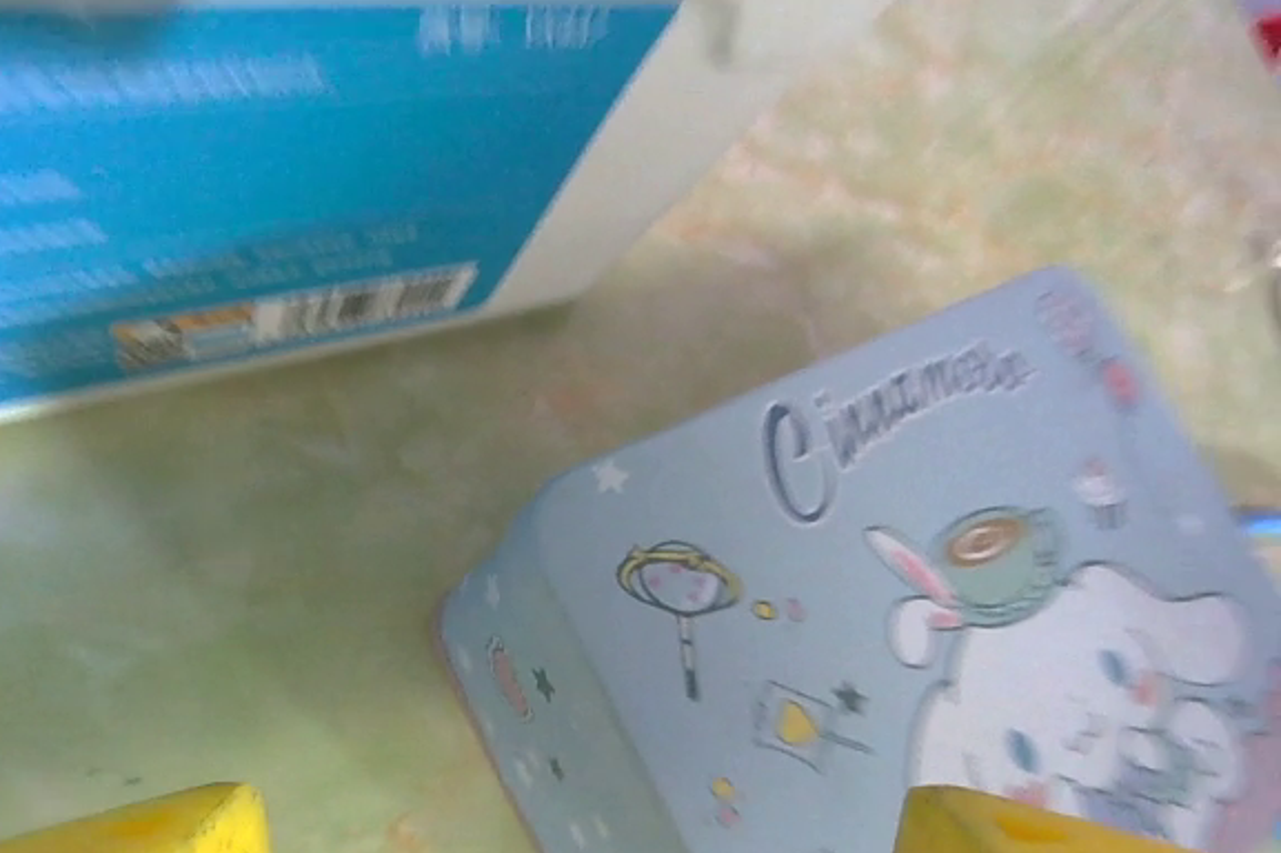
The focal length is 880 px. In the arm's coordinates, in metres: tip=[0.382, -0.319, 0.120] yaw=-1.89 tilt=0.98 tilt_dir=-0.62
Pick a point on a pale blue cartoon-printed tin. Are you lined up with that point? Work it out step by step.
Pale blue cartoon-printed tin: pixel (949, 556)
Spot straight below the gripper: (381, 817)
Gap right in the image ~ 0.089 m
Gap up in the image ~ 0.048 m
Image right, in the arm's axes = (cos(yaw), sin(yaw)) = (cos(-1.89), sin(-1.89)) = (-0.314, -0.949)
Image up, in the arm's axes = (-sin(yaw), cos(yaw)) = (0.949, -0.314)
Move = gap right * image right + gap up * image up = 0.089 * (-0.314, -0.949) + 0.048 * (0.949, -0.314) = (0.018, -0.100) m
Target = tip + move = (0.382, -0.319) + (0.018, -0.100) = (0.400, -0.419) m
Length of the move = sqrt(0.018**2 + (-0.100)**2) = 0.102 m
Lined up (within 0.02 m)? 0.102 >= 0.02, so no
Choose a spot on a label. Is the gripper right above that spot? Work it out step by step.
Label: pixel (109, 201)
Spot straight below the gripper: (381, 817)
Gap right in the image ~ -0.064 m
Gap up in the image ~ 0.075 m
Image right, in the arm's axes = (cos(yaw), sin(yaw)) = (cos(-1.89), sin(-1.89)) = (-0.314, -0.949)
Image up, in the arm's axes = (-sin(yaw), cos(yaw)) = (0.949, -0.314)
Move = gap right * image right + gap up * image up = -0.064 * (-0.314, -0.949) + 0.075 * (0.949, -0.314) = (0.091, 0.037) m
Target = tip + move = (0.382, -0.319) + (0.091, 0.037) = (0.473, -0.282) m
Length of the move = sqrt(0.091**2 + 0.037**2) = 0.098 m
Lined up (within 0.02 m)? 0.098 >= 0.02, so no
